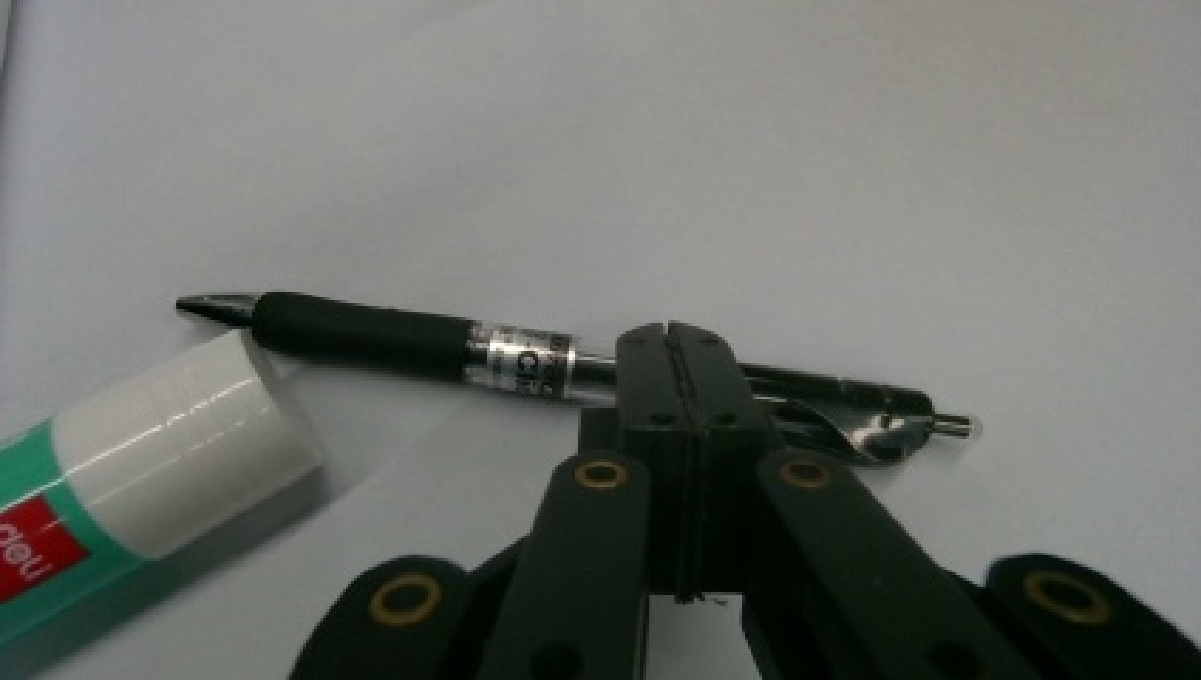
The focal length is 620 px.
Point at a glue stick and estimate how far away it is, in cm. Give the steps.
Location: (160, 457)
Opposite edges: (81, 403), (164, 554)
Size in pixels = sqrt((164 - 81)**2 + (554 - 403)**2) = 172 px
Actual size ~ 2.4 cm
Depth = focal length * actual size / size in pixels = 620 * 2.4 / 172 = 8.7 cm
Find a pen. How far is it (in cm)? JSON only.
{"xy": [865, 420], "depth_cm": 9.9}
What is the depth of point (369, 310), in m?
0.117
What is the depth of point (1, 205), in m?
0.127
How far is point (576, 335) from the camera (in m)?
0.125
